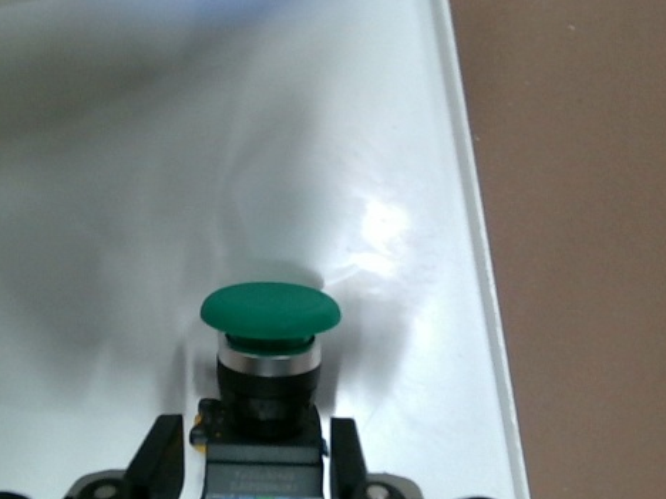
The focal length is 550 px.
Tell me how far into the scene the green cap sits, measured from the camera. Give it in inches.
6

